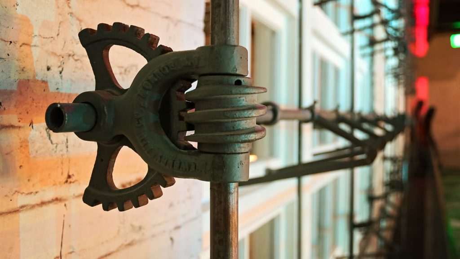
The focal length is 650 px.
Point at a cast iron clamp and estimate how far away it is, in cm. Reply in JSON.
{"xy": [163, 115], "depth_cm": 59.0}
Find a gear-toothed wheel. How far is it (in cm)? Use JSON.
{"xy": [112, 147], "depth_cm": 62.4}
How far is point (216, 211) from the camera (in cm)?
55.4
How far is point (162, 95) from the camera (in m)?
0.583
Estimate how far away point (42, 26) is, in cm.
66.9
